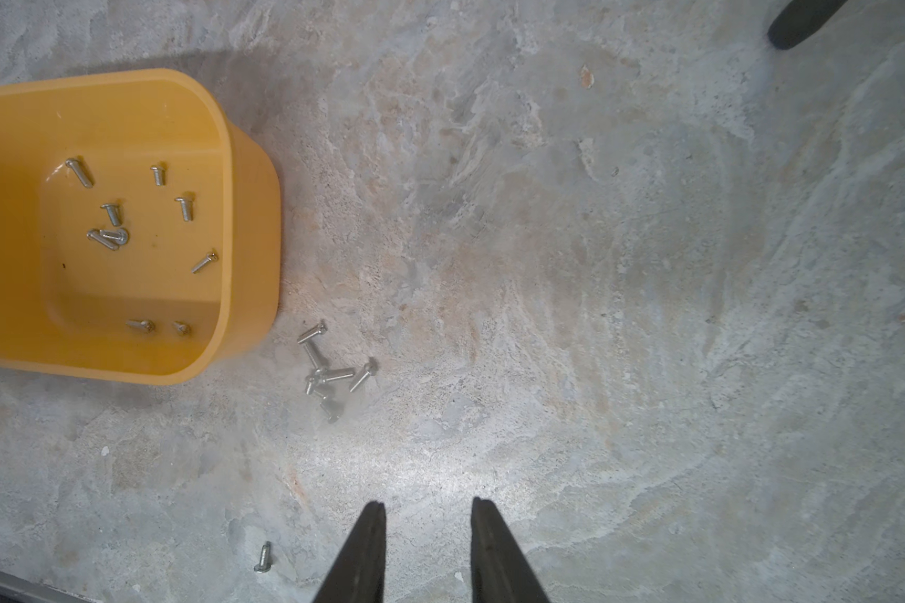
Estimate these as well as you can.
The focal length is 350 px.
What's the sideways correction so the jaws line up with the short screw at x=319, y=329 (mm)? Format: JSON Use signs: + is right.
Answer:
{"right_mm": -81}
Please tell me how far I should go up or down in the gripper's own frame to center on the stray screw at x=73, y=163. In mm, please. Format: JSON Use signs: + is down.
Answer:
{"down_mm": -63}
By how much should the gripper move forward to bring its tips level with the short screw at x=319, y=329 (mm)? Format: JSON
Answer:
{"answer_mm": 159}
Relative to the gripper, how far over to the left or right is the stray screw at x=73, y=163 (mm)? Format: JSON Use signs: + is right.
Answer:
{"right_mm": -287}
